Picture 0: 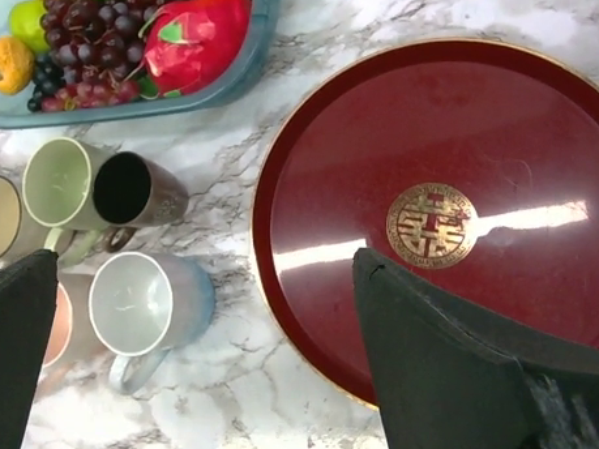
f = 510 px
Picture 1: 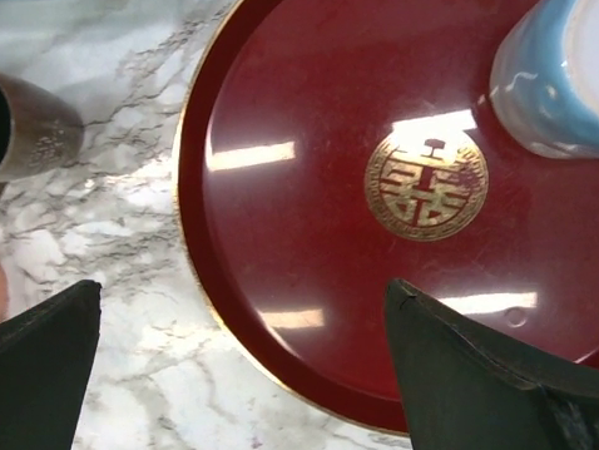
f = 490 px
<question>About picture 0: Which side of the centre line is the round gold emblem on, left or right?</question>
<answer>Right.</answer>
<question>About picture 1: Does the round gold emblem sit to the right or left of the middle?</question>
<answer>Right.</answer>
